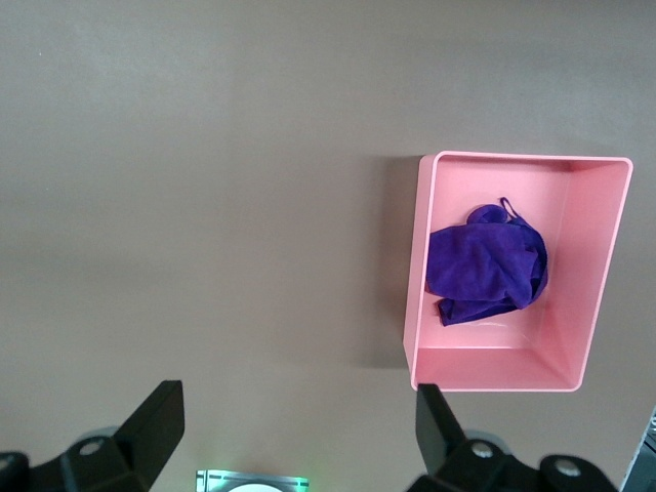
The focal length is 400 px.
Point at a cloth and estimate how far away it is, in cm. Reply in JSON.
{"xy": [487, 265], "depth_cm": 56.5}
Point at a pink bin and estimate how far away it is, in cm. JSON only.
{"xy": [420, 288], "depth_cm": 51.9}
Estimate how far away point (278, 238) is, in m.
0.58
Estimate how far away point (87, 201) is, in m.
0.56
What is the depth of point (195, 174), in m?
0.55
